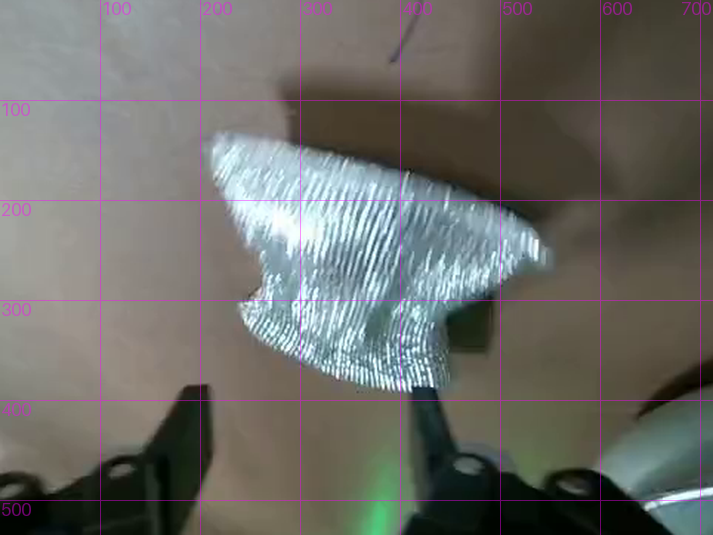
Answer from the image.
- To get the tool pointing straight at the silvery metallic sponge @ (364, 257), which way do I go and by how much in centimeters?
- right 1 centimetre; up 4 centimetres
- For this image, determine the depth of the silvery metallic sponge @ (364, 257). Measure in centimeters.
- 15 centimetres
